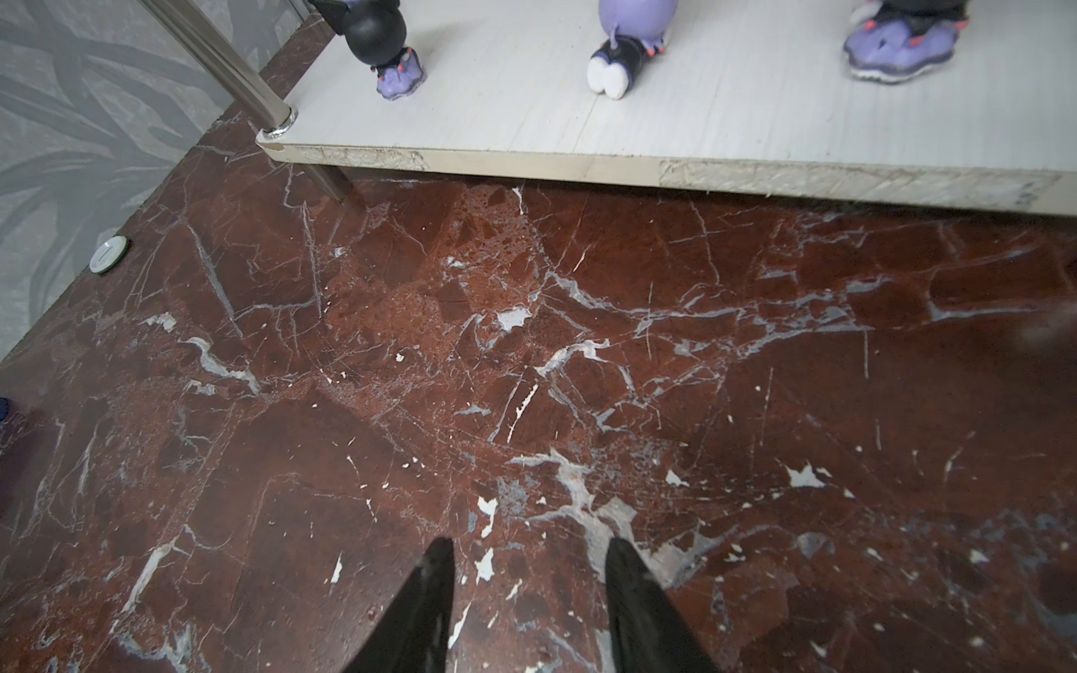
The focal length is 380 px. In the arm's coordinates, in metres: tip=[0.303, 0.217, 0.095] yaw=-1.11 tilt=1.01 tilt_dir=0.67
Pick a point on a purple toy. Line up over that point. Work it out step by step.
Purple toy: pixel (637, 22)
Going straight down, the gripper lands at: (587, 562)
Offset right in the image ≈ 0.052 m
Offset up in the image ≈ 0.196 m
Image right, in the arm's axes = (cos(yaw), sin(yaw)) = (cos(-1.11), sin(-1.11)) = (0.445, -0.896)
Image up, in the arm's axes = (-sin(yaw), cos(yaw)) = (0.896, 0.445)
Move = offset right × image right + offset up × image up = 0.052 × (0.445, -0.896) + 0.196 × (0.896, 0.445) = (0.199, 0.041) m
Goal = tip + move = (0.303, 0.217) + (0.199, 0.041) = (0.502, 0.258) m
Length of the move = √(0.199² + 0.041²) = 0.203 m
Lined up before moving (within 0.02 m)? 0.203 ≥ 0.02, so no
